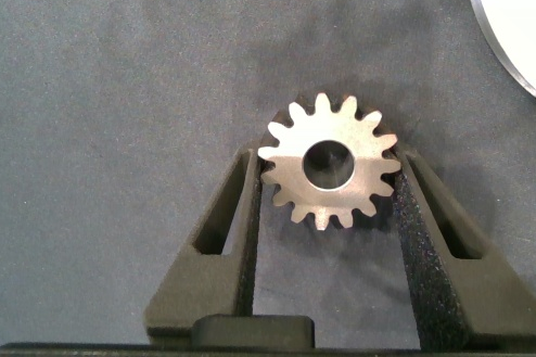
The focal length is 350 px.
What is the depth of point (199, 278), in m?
0.07
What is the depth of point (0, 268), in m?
0.15
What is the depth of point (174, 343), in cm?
6.4
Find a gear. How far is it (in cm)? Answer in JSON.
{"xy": [332, 165], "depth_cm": 12.5}
